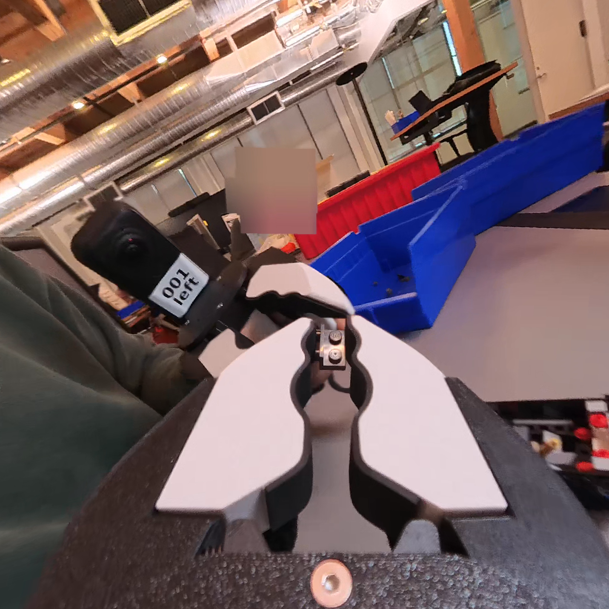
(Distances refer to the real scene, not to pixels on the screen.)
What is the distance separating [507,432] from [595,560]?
27mm

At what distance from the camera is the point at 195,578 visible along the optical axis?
0.05 meters

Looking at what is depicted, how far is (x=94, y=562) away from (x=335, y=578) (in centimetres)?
3.9

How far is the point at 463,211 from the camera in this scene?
52.2cm

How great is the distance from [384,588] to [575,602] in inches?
1.14

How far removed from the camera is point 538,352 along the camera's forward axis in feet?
0.87

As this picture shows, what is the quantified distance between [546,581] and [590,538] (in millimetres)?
13

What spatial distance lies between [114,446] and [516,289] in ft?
1.37

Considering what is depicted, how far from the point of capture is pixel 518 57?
5.11 metres

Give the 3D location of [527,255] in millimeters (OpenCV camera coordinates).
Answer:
(296, -63, 438)

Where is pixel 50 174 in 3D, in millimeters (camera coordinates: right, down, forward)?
(-3585, -1796, 5491)

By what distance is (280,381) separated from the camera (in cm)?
9.3

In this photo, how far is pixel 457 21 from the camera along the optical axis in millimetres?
3871

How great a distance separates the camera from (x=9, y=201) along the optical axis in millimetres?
5465

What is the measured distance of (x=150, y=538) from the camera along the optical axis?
0.186 feet

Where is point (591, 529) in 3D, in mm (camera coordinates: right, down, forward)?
(50, 39, 52)

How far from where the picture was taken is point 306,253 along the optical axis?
892 mm
